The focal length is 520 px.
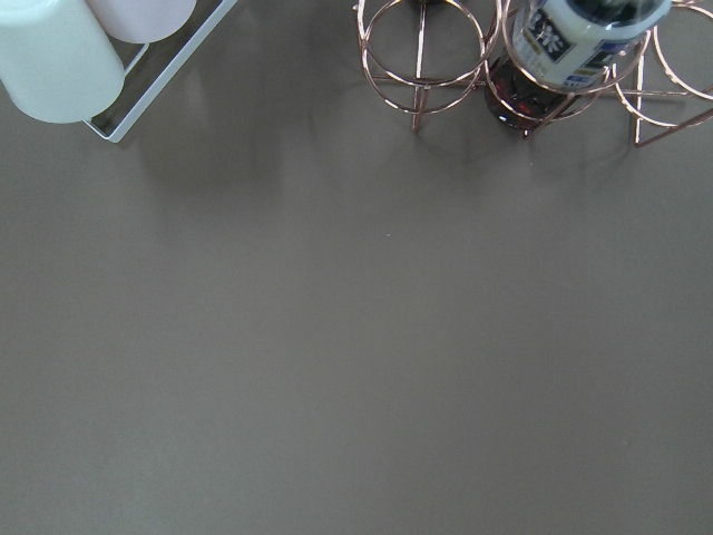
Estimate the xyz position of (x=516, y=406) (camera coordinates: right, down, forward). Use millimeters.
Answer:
(130, 110, 422)

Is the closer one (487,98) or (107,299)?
(487,98)

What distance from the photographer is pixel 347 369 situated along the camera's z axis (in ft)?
1.414

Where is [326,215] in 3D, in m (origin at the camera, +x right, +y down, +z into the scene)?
(-0.025, -0.046, 0.432)

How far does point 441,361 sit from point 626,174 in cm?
21.2

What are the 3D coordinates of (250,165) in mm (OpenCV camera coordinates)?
(-90, -88, 436)

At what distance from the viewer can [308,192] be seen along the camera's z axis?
433 millimetres

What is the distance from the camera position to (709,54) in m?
0.411

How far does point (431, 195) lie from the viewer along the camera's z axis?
1.397ft

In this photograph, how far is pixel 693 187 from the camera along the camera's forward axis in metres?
0.412

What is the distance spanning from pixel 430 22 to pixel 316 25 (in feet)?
0.309

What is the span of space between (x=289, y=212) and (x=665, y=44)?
333mm

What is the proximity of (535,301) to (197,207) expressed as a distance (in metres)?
0.291

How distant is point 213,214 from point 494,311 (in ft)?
0.811

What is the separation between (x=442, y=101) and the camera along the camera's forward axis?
42.5cm

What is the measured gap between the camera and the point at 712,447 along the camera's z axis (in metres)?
0.412

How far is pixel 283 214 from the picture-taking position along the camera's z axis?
434mm

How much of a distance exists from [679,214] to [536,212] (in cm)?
11.2

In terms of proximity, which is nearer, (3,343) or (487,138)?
(487,138)

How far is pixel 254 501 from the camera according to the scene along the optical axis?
43.6 centimetres

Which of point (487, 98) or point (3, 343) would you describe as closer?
point (487, 98)
